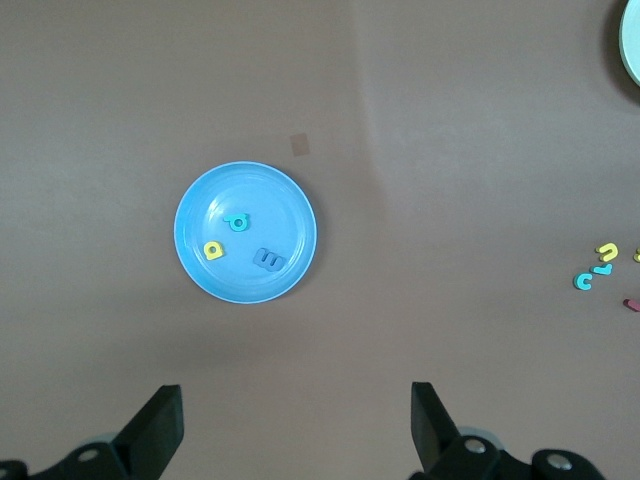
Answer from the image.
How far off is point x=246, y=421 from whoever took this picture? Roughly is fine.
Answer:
Measured from the camera, point x=246, y=421 is 59 centimetres away.
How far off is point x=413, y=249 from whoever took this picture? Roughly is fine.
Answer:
Measured from the camera, point x=413, y=249 is 56 centimetres away.
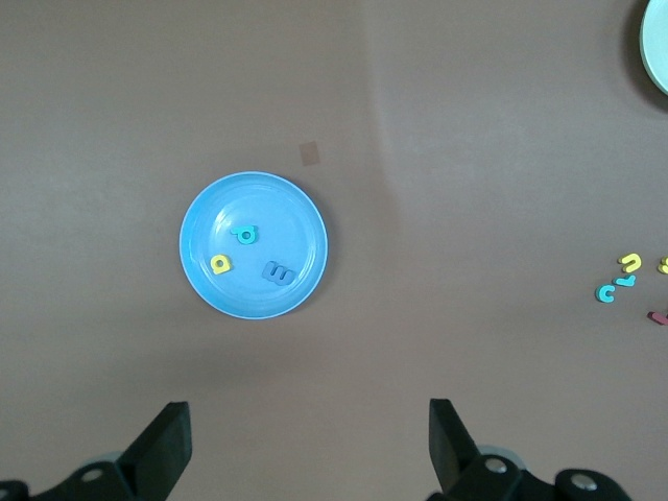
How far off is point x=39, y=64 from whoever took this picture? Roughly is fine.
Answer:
Measured from the camera, point x=39, y=64 is 54 centimetres away.
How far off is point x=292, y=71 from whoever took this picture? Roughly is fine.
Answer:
Measured from the camera, point x=292, y=71 is 54 centimetres away.
